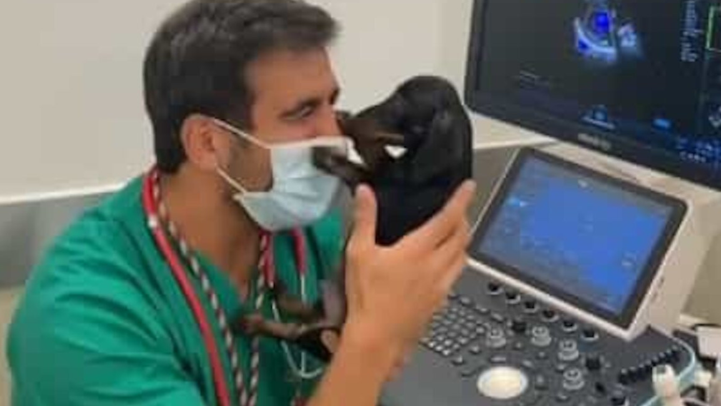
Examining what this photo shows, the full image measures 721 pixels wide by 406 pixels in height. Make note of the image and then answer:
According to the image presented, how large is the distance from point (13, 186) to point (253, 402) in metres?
0.54

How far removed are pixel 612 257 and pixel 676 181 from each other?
0.15 metres

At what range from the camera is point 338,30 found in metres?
1.51

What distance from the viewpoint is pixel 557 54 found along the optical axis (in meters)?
1.71

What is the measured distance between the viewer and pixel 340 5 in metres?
2.01

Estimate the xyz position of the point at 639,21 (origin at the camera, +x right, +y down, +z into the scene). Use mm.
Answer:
(352, -228, 1577)

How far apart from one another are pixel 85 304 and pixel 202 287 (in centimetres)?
15

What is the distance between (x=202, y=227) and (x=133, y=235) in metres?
0.09

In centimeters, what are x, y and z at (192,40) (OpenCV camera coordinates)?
(-19, -19, 143)

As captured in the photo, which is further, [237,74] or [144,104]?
[144,104]

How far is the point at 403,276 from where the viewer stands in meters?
1.34

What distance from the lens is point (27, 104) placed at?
1.81 meters

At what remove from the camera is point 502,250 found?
1.68 metres

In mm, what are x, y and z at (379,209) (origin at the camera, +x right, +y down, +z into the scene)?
(22, 8, 1437)

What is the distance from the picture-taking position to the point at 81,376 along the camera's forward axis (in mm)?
1356

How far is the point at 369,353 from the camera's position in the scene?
1.34m

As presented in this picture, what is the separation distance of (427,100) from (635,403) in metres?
0.42

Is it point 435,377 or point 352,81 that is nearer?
point 435,377

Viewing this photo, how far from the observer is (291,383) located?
1.59m

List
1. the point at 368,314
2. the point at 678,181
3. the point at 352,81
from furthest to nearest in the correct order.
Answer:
the point at 352,81
the point at 678,181
the point at 368,314

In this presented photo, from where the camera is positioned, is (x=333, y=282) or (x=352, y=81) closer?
(x=333, y=282)

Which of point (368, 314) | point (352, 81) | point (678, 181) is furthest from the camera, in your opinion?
point (352, 81)

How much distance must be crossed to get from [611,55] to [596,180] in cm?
17
